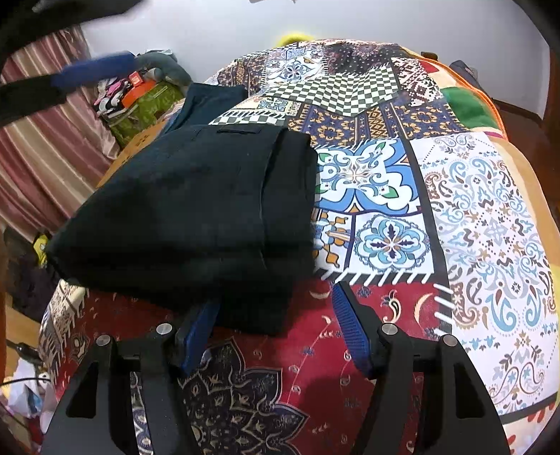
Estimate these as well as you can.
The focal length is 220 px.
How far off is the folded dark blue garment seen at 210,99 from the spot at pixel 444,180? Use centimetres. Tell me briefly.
Looks like 58.2 centimetres.

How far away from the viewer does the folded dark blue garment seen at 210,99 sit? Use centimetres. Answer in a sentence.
The camera is 51.3 centimetres from the folded dark blue garment seen at 210,99.

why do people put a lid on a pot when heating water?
it traps heat and steam so the water boils faster.

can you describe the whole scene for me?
a dark folded garment rests on a bed covered in a busy patchwork pattern of red, blue, white and yellow. black gripper fingers reach in from the bottom, and more dark parts show at the top left. behind the bed there's a pale wall, a curtain and a pile of mixed items on the left.

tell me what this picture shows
a dark piece of clothing is lying folded on a bed with a colourful patchwork-print cover, with black gripper fingers at the edge of the view.

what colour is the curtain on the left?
the curtain is a dusty pinkish brown.

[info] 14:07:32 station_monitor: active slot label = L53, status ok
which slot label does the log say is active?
slot label L53

